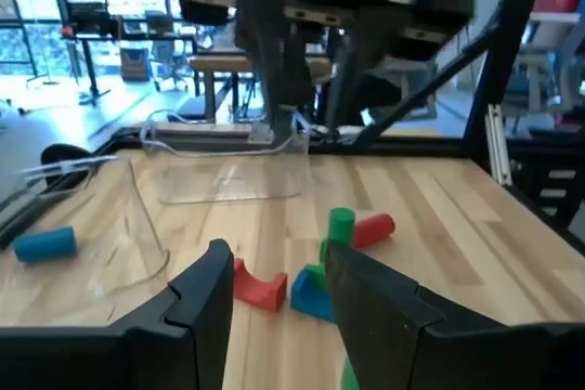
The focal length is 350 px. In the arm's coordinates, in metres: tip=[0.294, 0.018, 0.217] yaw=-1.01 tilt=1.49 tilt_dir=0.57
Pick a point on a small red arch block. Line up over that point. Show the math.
Small red arch block: pixel (263, 294)
Going straight down, the gripper lands: below the picture
Gap right in the picture ≈ 0.000 m
Gap up in the picture ≈ 0.196 m
Picture right, in the arm's axes = (cos(yaw), sin(yaw)) = (cos(-1.01), sin(-1.01)) = (0.532, -0.847)
Picture up, in the arm's axes = (-sin(yaw), cos(yaw)) = (0.847, 0.532)
Move = gap right × picture right + gap up × picture up = 0.000 × (0.532, -0.847) + 0.196 × (0.847, 0.532) = (0.166, 0.104) m
Goal = tip + move = (0.294, 0.018) + (0.166, 0.104) = (0.460, 0.122) m
Length of the move = √(0.166² + 0.104²) = 0.196 m
Lined up to begin with (within 0.02 m)? 0.196 ≥ 0.02, so no
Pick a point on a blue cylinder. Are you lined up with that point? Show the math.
Blue cylinder: pixel (47, 245)
Going straight down, the gripper lands: below the picture
Gap right in the picture ≈ -0.253 m
Gap up in the picture ≈ 0.259 m
Picture right, in the arm's axes = (cos(yaw), sin(yaw)) = (cos(-1.01), sin(-1.01)) = (0.532, -0.847)
Picture up, in the arm's axes = (-sin(yaw), cos(yaw)) = (0.847, 0.532)
Move = gap right × picture right + gap up × picture up = -0.253 × (0.532, -0.847) + 0.259 × (0.847, 0.532) = (0.085, 0.352) m
Goal = tip + move = (0.294, 0.018) + (0.085, 0.352) = (0.379, 0.370) m
Length of the move = √(0.085² + 0.352²) = 0.362 m
Lined up (within 0.02 m)? 0.362 ≥ 0.02, so no
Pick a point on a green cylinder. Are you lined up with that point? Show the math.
Green cylinder: pixel (341, 221)
Going straight down, the gripper lands: below the picture
Gap right in the picture ≈ 0.089 m
Gap up in the picture ≈ 0.253 m
Picture right, in the arm's axes = (cos(yaw), sin(yaw)) = (cos(-1.01), sin(-1.01)) = (0.532, -0.847)
Picture up, in the arm's axes = (-sin(yaw), cos(yaw)) = (0.847, 0.532)
Move = gap right × picture right + gap up × picture up = 0.089 × (0.532, -0.847) + 0.253 × (0.847, 0.532) = (0.262, 0.059) m
Goal = tip + move = (0.294, 0.018) + (0.262, 0.059) = (0.556, 0.077) m
Length of the move = √(0.262² + 0.059²) = 0.269 m
Lined up (within 0.02 m)? 0.269 ≥ 0.02, so no
